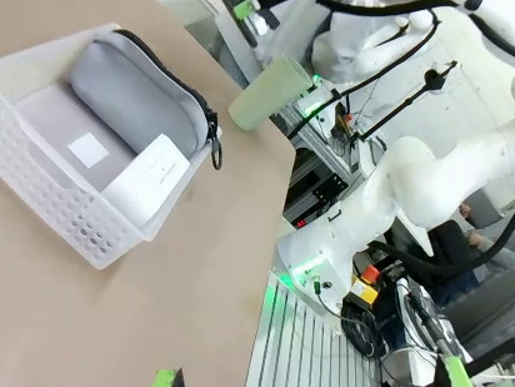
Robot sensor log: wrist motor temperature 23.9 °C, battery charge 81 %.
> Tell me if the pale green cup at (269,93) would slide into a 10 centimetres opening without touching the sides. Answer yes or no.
Yes
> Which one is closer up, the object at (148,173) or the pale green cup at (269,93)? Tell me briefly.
The object at (148,173) is closest.
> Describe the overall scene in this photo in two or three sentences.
A tan tabletop holds a white plastic basket with a grey zippered case and a white item inside, and a pale green cup stands near the table's edge. Beyond the table are white robot arms, black cables and assorted equipment on a light floor. Part of a seated person seems to be visible at the right.
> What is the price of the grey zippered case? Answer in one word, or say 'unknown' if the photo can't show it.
Unknown
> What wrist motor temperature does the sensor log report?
The wrist motor temperature is 23.9 °C.
